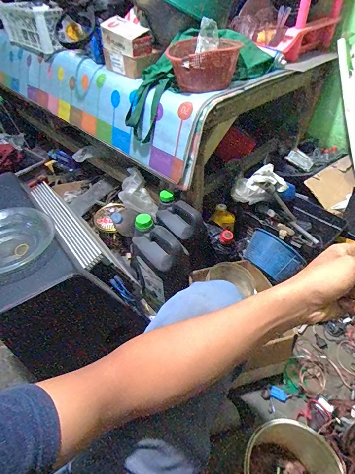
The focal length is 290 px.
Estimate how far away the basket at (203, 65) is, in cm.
86.9
